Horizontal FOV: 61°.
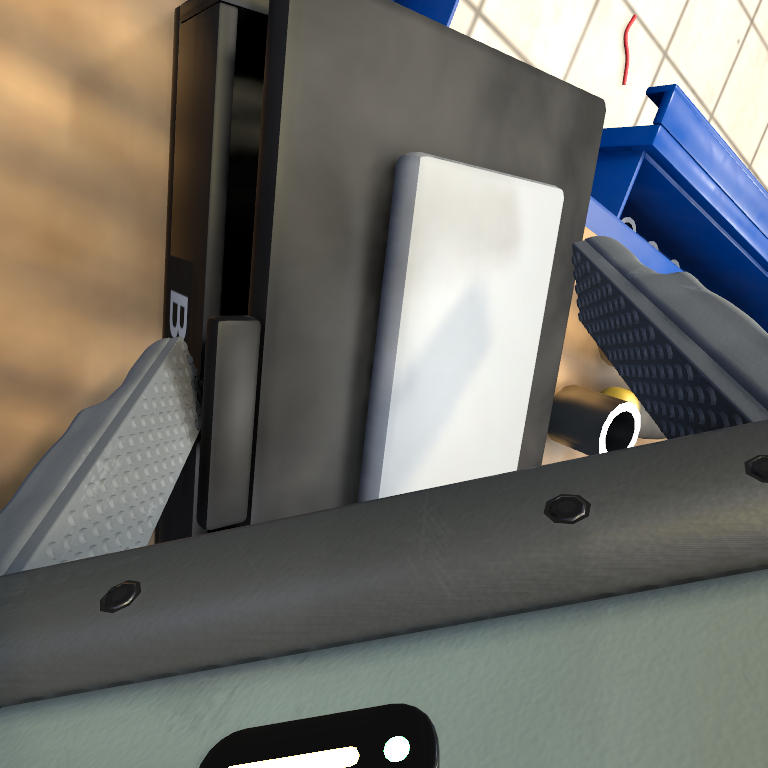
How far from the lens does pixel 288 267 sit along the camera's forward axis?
176mm

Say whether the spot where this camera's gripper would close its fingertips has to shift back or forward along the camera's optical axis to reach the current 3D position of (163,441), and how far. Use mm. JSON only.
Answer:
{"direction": "back", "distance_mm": 26}

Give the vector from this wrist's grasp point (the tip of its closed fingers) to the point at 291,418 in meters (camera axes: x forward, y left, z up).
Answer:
(0.004, 0.026, -0.026)

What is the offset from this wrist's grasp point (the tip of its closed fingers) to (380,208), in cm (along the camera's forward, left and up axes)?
(0.8, 0.0, 3.6)

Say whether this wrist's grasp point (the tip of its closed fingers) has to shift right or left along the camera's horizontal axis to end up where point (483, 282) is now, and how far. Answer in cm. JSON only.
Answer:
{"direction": "right", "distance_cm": 3.4}

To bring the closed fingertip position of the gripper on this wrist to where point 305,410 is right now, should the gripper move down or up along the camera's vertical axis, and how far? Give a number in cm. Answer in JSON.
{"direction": "down", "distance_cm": 2.4}

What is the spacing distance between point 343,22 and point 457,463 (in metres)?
0.142

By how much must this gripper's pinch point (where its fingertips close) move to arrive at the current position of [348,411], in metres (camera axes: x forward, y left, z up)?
(0.019, 0.010, -0.025)

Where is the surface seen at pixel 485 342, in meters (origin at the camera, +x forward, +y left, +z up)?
(0.225, -0.035, 0.014)

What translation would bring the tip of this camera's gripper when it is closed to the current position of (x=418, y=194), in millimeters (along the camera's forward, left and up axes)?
(2, -11, 39)

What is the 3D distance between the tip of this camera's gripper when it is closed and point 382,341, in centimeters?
1.5

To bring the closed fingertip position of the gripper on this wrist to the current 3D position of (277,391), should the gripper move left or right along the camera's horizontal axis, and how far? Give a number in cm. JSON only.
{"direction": "left", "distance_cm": 2.9}

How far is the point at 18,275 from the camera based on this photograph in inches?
8.18

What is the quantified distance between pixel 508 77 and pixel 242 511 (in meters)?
0.165

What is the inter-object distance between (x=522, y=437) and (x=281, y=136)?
167mm

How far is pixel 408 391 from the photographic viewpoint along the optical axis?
203 mm

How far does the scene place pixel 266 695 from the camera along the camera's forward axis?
2.19 inches

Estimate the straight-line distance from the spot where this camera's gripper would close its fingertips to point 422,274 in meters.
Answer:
0.023

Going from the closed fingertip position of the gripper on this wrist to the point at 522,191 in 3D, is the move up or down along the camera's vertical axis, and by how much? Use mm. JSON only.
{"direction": "up", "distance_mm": 49}

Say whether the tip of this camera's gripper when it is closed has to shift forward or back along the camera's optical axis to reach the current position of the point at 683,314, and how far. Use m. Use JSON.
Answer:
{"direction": "back", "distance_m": 0.064}
